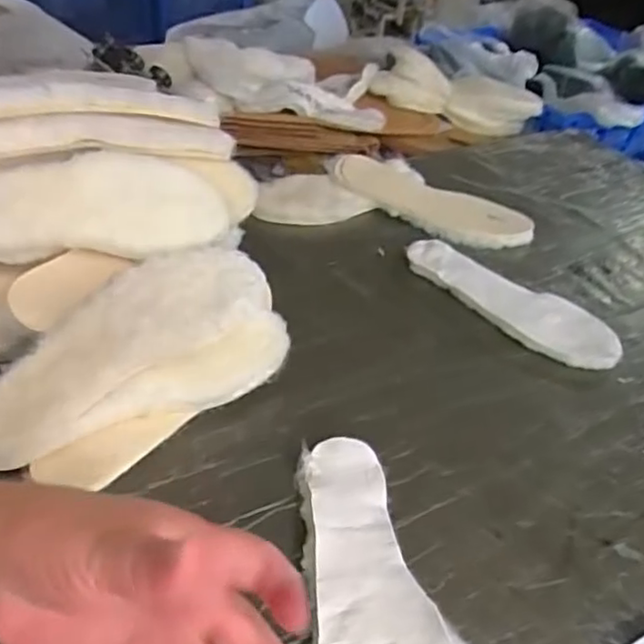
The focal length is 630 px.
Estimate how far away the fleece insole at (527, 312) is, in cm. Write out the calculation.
Edges: (405, 256), (622, 357)
Actual span: about 28.9 cm
Span in pixels = sqrt((622 - 405)^2 + (357 - 256)^2) = 239 px
Depth = focal length * actual span / span in pixels = 630 * 28.9 / 239 = 76.2 cm
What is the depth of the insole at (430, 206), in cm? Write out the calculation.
Edges: (326, 167), (529, 243)
Actual span: about 30.9 cm
Span in pixels = sqrt((529 - 326)^2 + (243 - 167)^2) = 217 px
Depth = focal length * actual span / span in pixels = 630 * 30.9 / 217 = 89.7 cm
